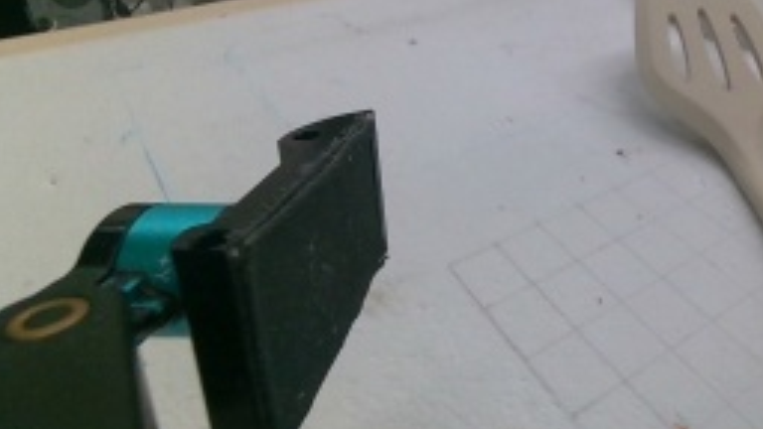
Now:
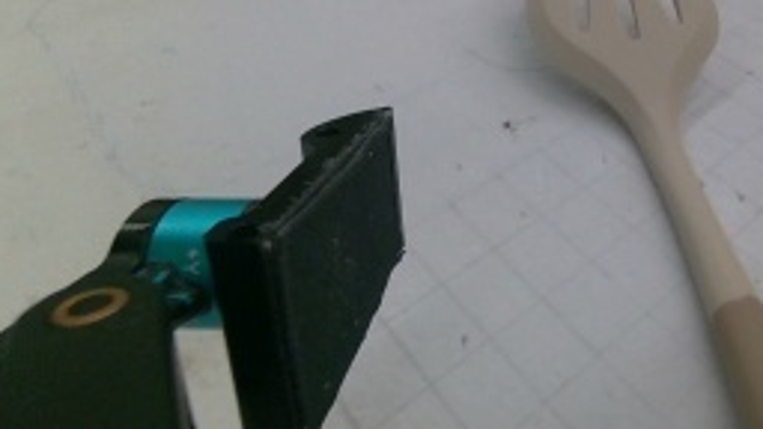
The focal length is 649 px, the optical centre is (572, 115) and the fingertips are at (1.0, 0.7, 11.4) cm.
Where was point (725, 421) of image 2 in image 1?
out of view
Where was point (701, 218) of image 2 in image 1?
out of view
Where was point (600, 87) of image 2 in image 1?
[699, 126]
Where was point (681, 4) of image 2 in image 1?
out of view
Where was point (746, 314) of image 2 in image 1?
out of view
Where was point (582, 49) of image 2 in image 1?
[684, 95]
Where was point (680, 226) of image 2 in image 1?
out of view
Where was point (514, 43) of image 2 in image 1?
[619, 95]
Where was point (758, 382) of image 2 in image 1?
out of view
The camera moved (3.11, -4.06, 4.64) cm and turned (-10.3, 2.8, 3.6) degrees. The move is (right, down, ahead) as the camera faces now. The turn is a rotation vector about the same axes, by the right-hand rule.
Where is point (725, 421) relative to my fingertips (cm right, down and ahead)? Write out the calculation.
In image 1: out of view, so can't triangulate
Estimated depth ≈ 16.7 cm
Right of the camera = (x − centre x) × depth / focal length = (725 − 572) × 16.7 / 649 = 3.9 cm
Down from the camera = (y − centre y) × depth / focal length = (421 − 115) × 16.7 / 649 = 7.9 cm
From the fingertips = (right, down, depth) − fingertips = (3.9, 7.9, 16.7) − (1.0, 0.7, 11.4) = (2.9, 7.2, 5.3) cm
Between the fingers? no
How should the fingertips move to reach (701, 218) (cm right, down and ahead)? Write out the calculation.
In image 1: out of view, so can't triangulate
Estimated depth ≈ 20.8 cm
Right of the camera = (x − centre x) × depth / focal length = (701 − 572) × 20.8 / 649 = 4.1 cm
Down from the camera = (y − centre y) × depth / focal length = (218 − 115) × 20.8 / 649 = 3.3 cm
From the fingertips = (right, down, depth) − fingertips = (4.1, 3.3, 20.8) − (1.0, 0.7, 11.4) = (3.1, 2.6, 9.4) cm
Between the fingers? no
